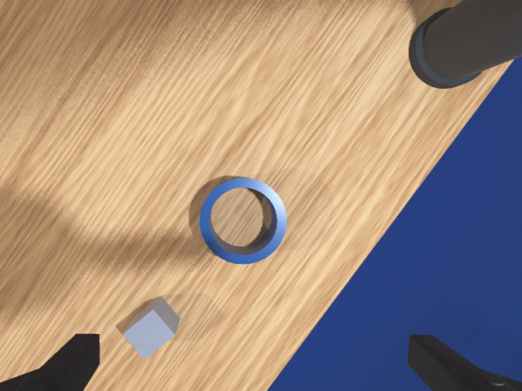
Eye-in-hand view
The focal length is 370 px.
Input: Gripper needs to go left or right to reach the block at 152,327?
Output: left
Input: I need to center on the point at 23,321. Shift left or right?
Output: left
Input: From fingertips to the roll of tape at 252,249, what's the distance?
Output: approx. 30.0 cm
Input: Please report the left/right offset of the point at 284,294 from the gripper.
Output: 6.6 cm right
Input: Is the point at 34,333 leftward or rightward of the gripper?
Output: left
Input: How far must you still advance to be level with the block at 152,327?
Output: approx. 27.9 cm
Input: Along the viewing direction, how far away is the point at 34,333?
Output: approx. 46.3 cm
